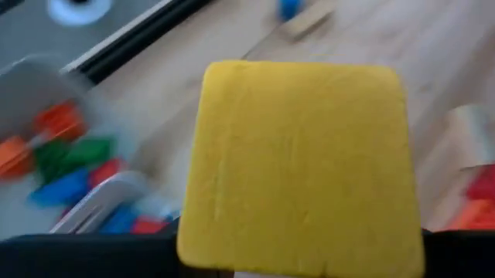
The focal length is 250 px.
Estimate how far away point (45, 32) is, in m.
0.32
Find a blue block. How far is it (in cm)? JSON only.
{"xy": [66, 190], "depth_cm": 23.7}
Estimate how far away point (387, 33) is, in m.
0.36
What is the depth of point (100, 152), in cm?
26.1
